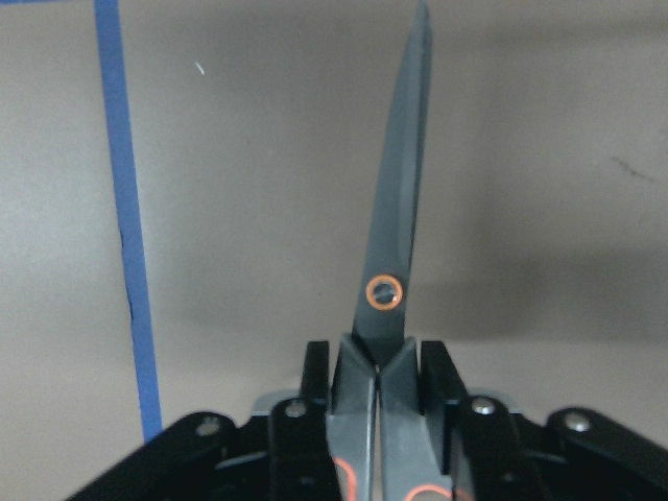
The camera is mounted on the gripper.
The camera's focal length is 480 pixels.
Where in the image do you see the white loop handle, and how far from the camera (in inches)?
I can't spot any white loop handle.
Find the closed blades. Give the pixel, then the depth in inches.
[403, 209], 6 inches
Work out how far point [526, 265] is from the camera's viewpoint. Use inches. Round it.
about 7 inches
